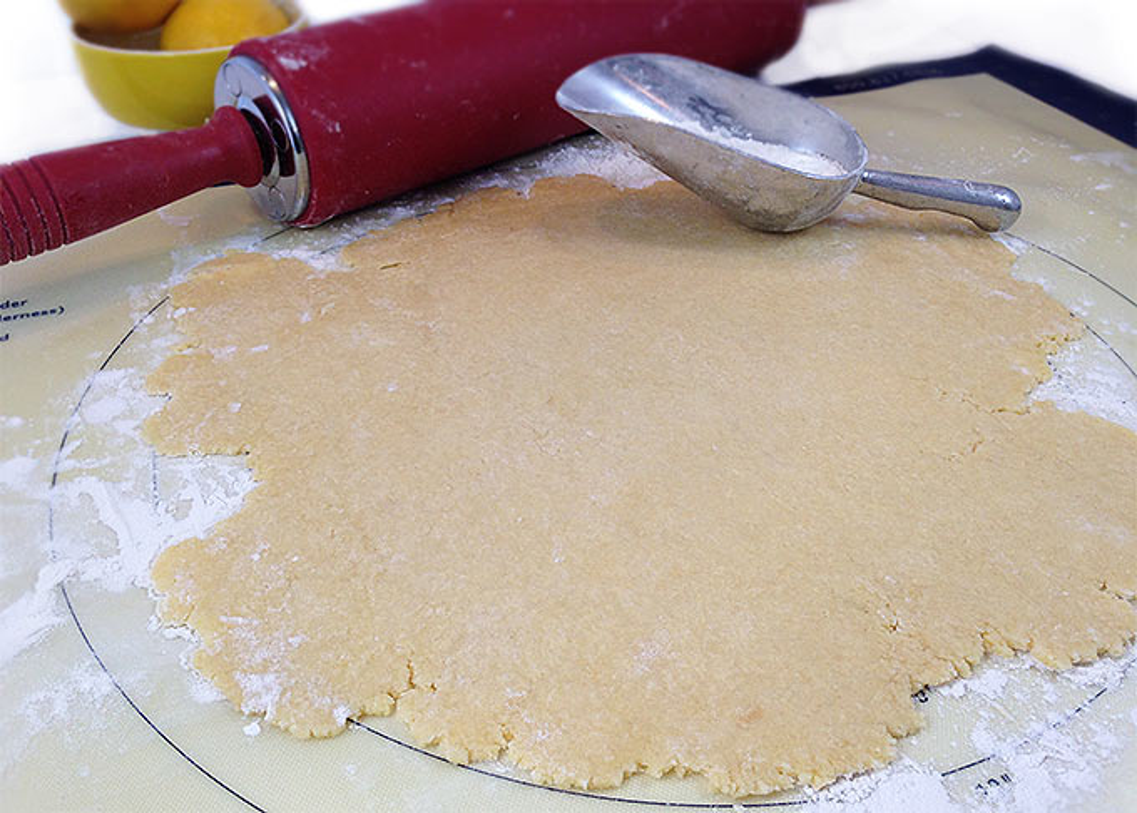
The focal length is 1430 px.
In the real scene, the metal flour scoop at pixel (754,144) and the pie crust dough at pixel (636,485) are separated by 16 centimeters, point to point.
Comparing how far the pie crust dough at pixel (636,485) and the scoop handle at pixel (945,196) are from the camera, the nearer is the pie crust dough.
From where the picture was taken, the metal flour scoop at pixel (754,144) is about 51 centimeters away.
